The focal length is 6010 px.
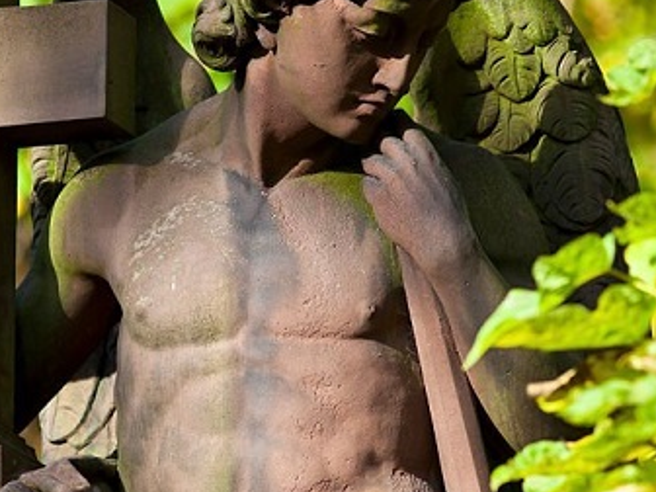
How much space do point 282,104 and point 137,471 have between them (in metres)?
0.60

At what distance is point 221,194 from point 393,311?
419mm

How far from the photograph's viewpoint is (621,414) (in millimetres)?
7315

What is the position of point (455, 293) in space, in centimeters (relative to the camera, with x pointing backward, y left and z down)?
(-874, -19, 7)

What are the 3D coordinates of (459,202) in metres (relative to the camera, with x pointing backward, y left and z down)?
(-8.91, -0.20, -0.07)

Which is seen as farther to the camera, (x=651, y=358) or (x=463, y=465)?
(x=463, y=465)

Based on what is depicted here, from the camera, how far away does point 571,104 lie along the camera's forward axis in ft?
32.6

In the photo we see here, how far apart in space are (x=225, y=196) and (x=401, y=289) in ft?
1.29

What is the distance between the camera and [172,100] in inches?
404

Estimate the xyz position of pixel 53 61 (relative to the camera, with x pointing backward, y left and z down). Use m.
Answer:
(-9.47, 0.43, -0.29)

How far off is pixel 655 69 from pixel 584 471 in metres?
0.46

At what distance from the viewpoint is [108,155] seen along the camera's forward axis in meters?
9.66

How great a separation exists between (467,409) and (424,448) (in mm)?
159

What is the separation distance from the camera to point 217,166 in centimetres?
937

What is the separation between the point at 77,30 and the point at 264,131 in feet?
1.44

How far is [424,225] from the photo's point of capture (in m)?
8.82

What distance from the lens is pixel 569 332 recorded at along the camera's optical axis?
651cm

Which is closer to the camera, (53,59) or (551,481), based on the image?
(551,481)

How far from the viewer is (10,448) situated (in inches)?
360

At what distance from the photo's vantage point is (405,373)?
8962mm
